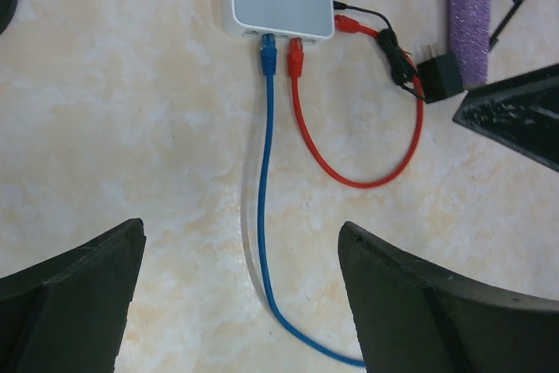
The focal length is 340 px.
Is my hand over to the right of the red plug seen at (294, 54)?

no

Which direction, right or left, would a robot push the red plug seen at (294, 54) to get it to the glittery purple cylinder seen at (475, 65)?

right

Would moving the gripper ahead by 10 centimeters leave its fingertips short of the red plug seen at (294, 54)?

yes

